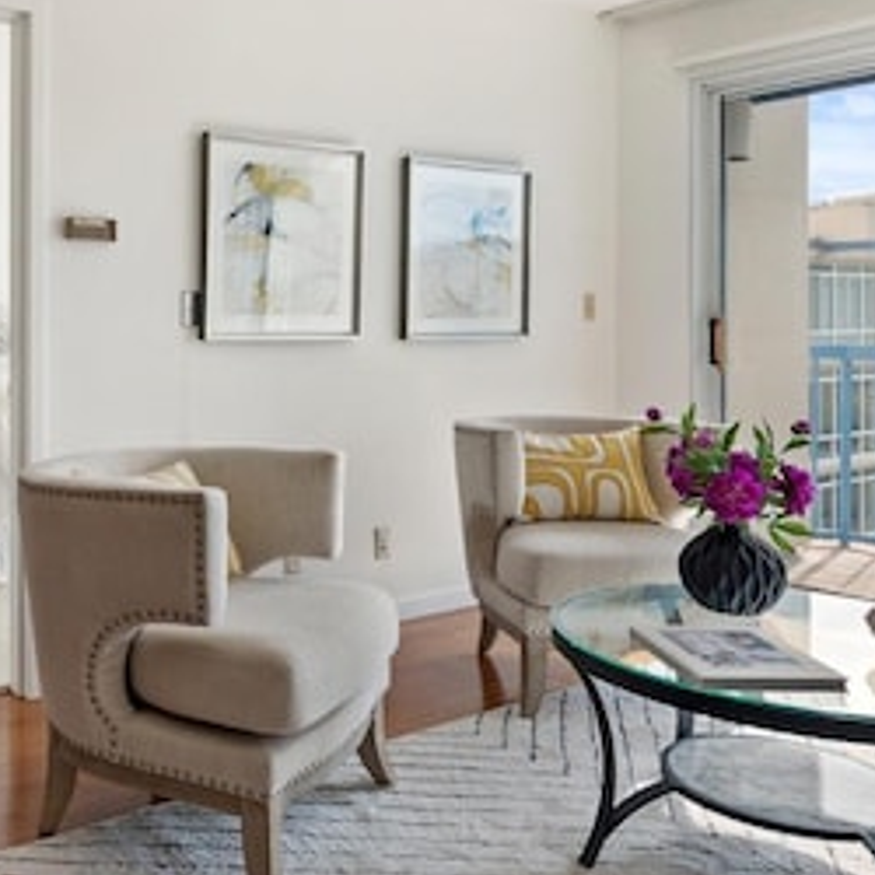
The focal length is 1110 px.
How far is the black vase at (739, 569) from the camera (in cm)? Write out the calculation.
Endpoints: (676, 569), (787, 569)
Physical span ≈ 24.1 cm
Span in the image = 787 - 676 = 111 px
Depth = focal length * physical span / span in the image = 1110 * 24.1 / 111 = 241.0 cm
